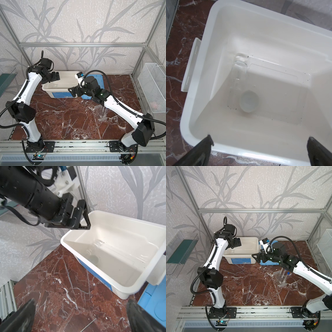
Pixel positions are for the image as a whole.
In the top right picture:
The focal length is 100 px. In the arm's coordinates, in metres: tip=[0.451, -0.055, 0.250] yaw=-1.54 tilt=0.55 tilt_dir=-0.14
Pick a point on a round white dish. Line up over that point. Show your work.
Round white dish: at (249, 101)
Spot straight below the gripper: (250, 108)
Error right in the image ~ -0.002 m
Error up in the image ~ 0.023 m
Image right, in the arm's axes = (cos(yaw), sin(yaw)) = (cos(-1.54), sin(-1.54)) = (0.031, -1.000)
Image up, in the arm's axes = (-sin(yaw), cos(yaw)) = (1.000, 0.031)
Move = error right * image right + error up * image up = -0.002 * (0.031, -1.000) + 0.023 * (1.000, 0.031) = (0.023, 0.003) m
New position = tip + move = (0.451, -0.055) + (0.023, 0.003) = (0.474, -0.052) m
Length of the move = sqrt(0.023**2 + 0.003**2) = 0.023 m
Already lined up (within 0.02 m)? 0.023 >= 0.02, so no
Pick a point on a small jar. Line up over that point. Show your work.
Small jar: at (240, 70)
Spot straight below the gripper: (250, 108)
Error right in the image ~ -0.034 m
Error up in the image ~ 0.119 m
Image right, in the arm's axes = (cos(yaw), sin(yaw)) = (cos(-1.54), sin(-1.54)) = (0.031, -1.000)
Image up, in the arm's axes = (-sin(yaw), cos(yaw)) = (1.000, 0.031)
Move = error right * image right + error up * image up = -0.034 * (0.031, -1.000) + 0.119 * (1.000, 0.031) = (0.118, 0.038) m
New position = tip + move = (0.451, -0.055) + (0.118, 0.038) = (0.569, -0.017) m
Length of the move = sqrt(0.118**2 + 0.038**2) = 0.124 m
Already lined up (within 0.02 m)? 0.124 >= 0.02, so no
